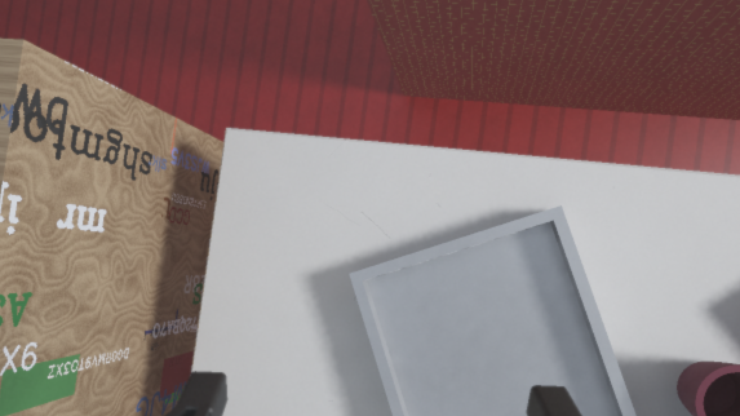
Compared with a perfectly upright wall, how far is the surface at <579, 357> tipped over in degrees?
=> 90
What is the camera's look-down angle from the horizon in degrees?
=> 78
